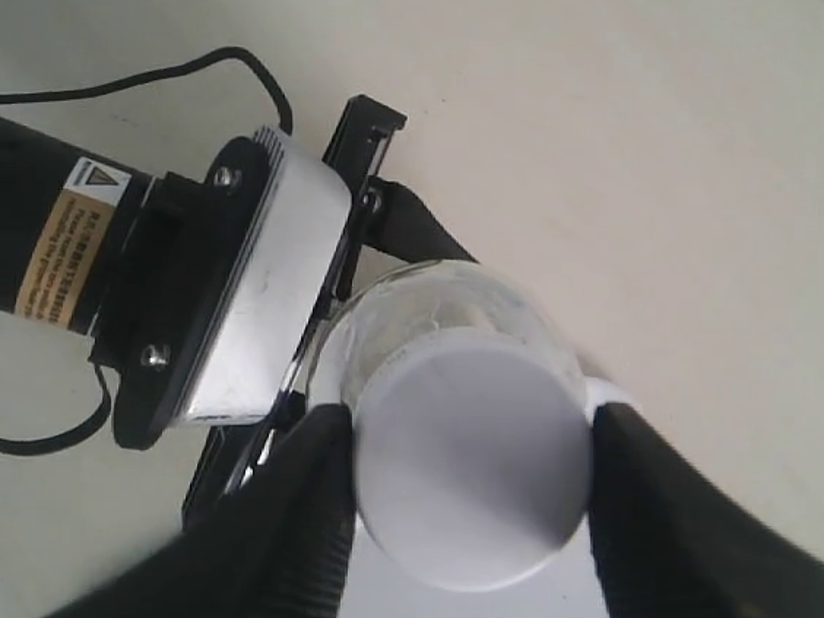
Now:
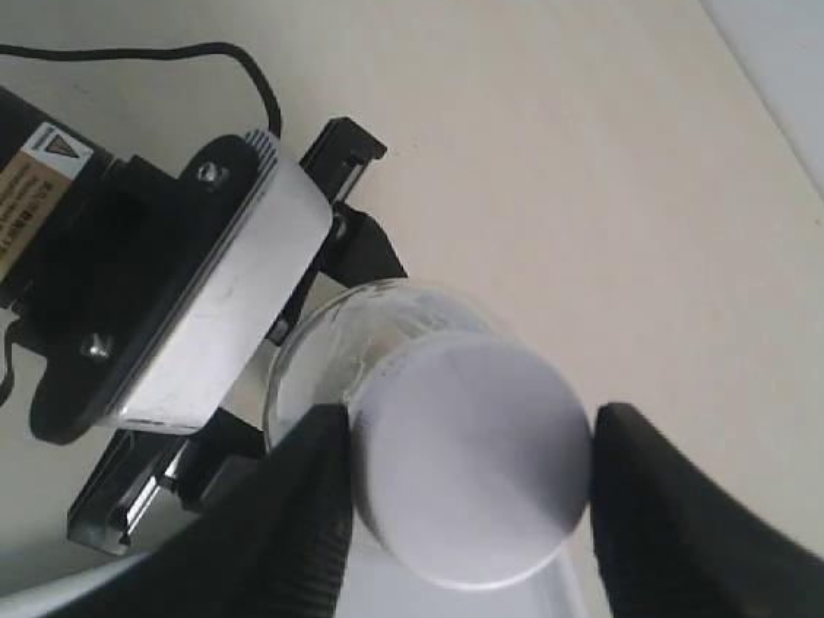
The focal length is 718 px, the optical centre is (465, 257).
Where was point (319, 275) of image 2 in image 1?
[364, 249]
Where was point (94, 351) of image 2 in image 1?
[153, 360]
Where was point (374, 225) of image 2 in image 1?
[408, 194]
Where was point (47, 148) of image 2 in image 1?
[87, 181]
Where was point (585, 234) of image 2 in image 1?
[629, 162]
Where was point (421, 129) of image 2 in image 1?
[445, 90]
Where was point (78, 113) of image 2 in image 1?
[122, 141]
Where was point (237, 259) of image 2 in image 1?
[265, 253]
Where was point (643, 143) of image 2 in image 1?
[676, 57]
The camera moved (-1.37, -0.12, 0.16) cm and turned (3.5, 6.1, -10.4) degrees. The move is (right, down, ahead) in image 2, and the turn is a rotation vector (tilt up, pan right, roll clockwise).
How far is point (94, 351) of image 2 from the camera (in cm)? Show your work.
In image 1: (153, 360)
Lens distortion: small
Corrected for the turn = (153, 360) rotated by (-3.5, -6.1, 10.4) degrees = (36, 343)
Disparity in x = 36 - 94 = -58 px
Pixels from centre = 36 - 465 = -429 px
Depth = (focal length · move right - pixels from centre · move ahead) / disparity = (718 · (-1.37) - (-429) · 0.16) / (-58) = (-983.66 - (-68.64)) / (-58) = -915.02 / (-58) = 15.8 cm
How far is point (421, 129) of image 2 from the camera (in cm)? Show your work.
In image 1: (445, 90)
Lens distortion: small
Corrected for the turn = (445, 90) rotated by (-3.5, -6.1, 10.4) degrees = (396, 127)
Disparity in x = 396 - 421 = -25 px
Pixels from centre = 396 - 465 = -69 px
Depth = (focal length · move right - pixels from centre · move ahead) / disparity = (718 · (-1.37) - (-69) · 0.16) / (-25) = (-983.66 - (-11.04)) / (-25) = -972.62 / (-25) = 38.9 cm
